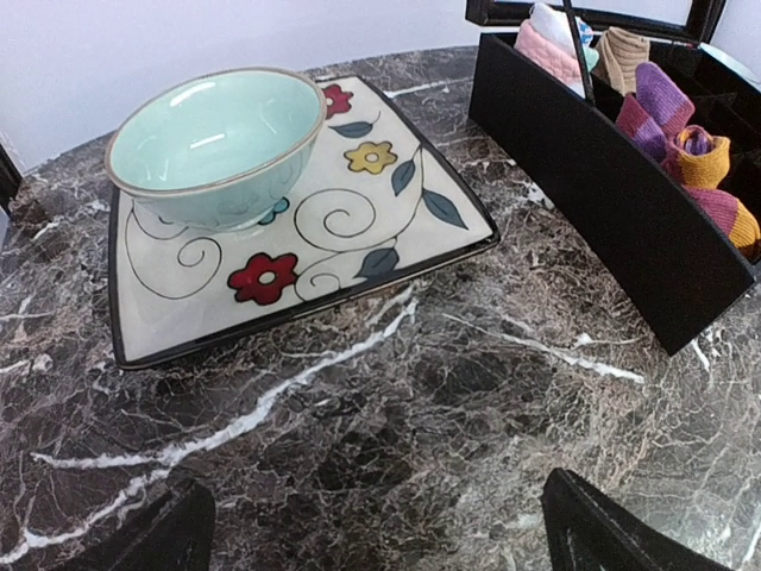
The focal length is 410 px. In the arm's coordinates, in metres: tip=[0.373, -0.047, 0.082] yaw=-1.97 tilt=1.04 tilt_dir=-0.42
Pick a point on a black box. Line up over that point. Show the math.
Black box: at (678, 267)
Spot straight below the gripper: (375, 518)
Error right in the image ≈ 0.156 m
Error up in the image ≈ 0.095 m
Image right, in the arm's axes = (cos(yaw), sin(yaw)) = (cos(-1.97), sin(-1.97)) = (-0.389, -0.921)
Image up, in the arm's axes = (-sin(yaw), cos(yaw)) = (0.921, -0.389)
Move = error right × image right + error up × image up = 0.156 × (-0.389, -0.921) + 0.095 × (0.921, -0.389) = (0.027, -0.181) m
New position = tip + move = (0.373, -0.047) + (0.027, -0.181) = (0.400, -0.228) m
Distance to move = √(0.027² + (-0.181)²) = 0.183 m
Lined up before the move (within 0.02 m)? 0.183 ≥ 0.02, so no
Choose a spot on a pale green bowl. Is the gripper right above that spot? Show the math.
Pale green bowl: at (215, 149)
Spot straight below the gripper: (375, 518)
Error right in the image ≈ -0.094 m
Error up in the image ≈ 0.188 m
Image right, in the arm's axes = (cos(yaw), sin(yaw)) = (cos(-1.97), sin(-1.97)) = (-0.389, -0.921)
Image up, in the arm's axes = (-sin(yaw), cos(yaw)) = (0.921, -0.389)
Move = error right × image right + error up × image up = -0.094 × (-0.389, -0.921) + 0.188 × (0.921, -0.389) = (0.210, 0.013) m
New position = tip + move = (0.373, -0.047) + (0.210, 0.013) = (0.583, -0.034) m
Distance to move = √(0.210² + 0.013²) = 0.210 m
Lined up (within 0.02 m)? 0.210 ≥ 0.02, so no
